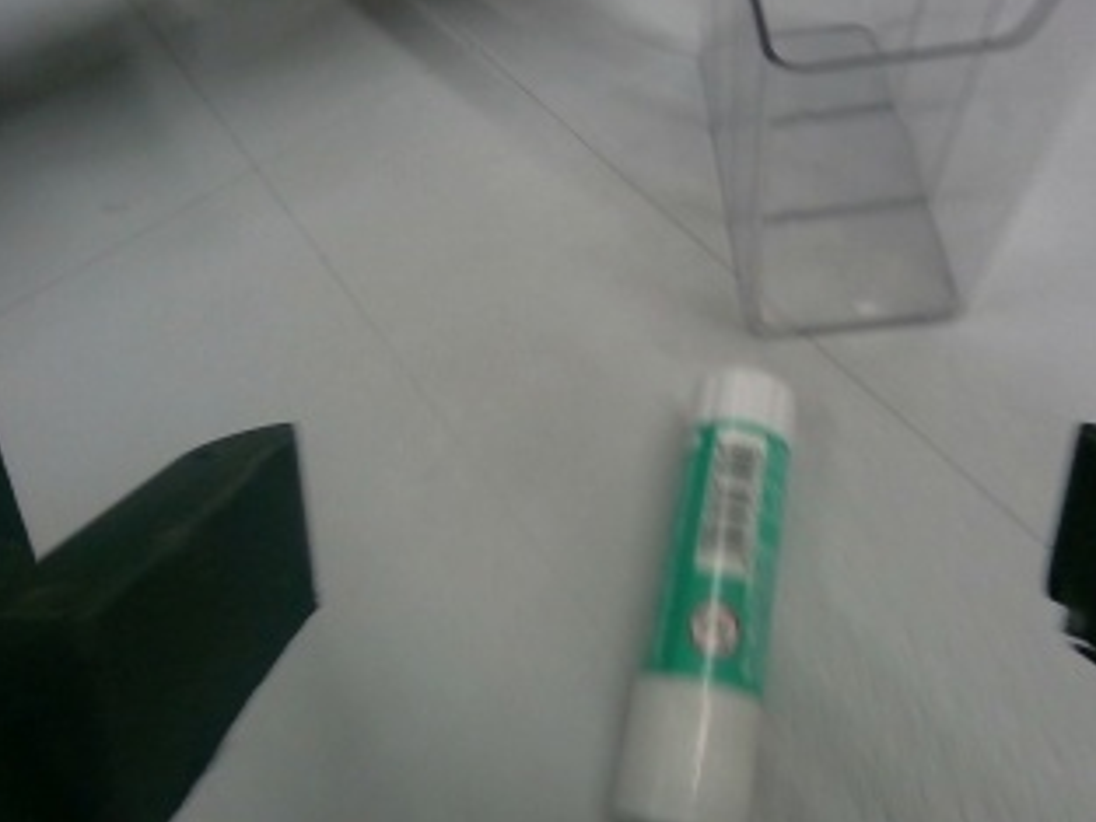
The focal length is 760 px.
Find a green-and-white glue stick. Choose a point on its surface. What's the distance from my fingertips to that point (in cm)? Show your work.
Where the fingertips would meet: pixel (667, 463), depth ≈ 11.2 cm
Green-and-white glue stick: pixel (684, 785), depth ≈ 13.6 cm
Forward = object depth - fingertip depth = 13.6 - 11.2 = 2.4 cm
Right of the fingertips ≈ 0.5 cm
Down from the fingertips ≈ 6.0 cm
Distance = √(forward² + right² + down²) = √(2.4² + 0.5² + 6.0²) = 6.5 cm
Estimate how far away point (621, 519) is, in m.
0.188
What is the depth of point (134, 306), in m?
0.242
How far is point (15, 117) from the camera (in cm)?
29.5
